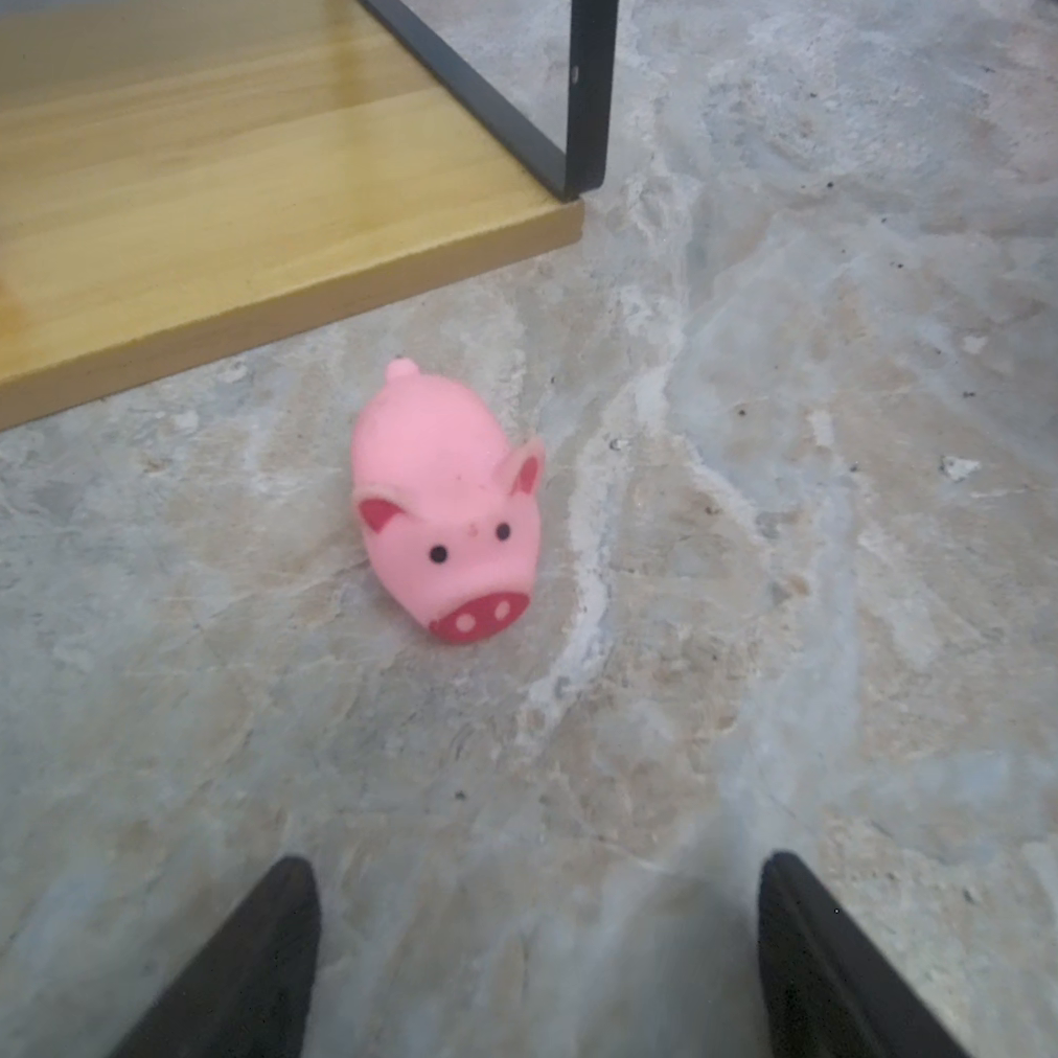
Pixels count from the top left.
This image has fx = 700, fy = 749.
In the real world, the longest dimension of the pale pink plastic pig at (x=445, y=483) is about 4.4 cm.
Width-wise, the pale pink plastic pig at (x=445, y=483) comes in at 3.1 cm.
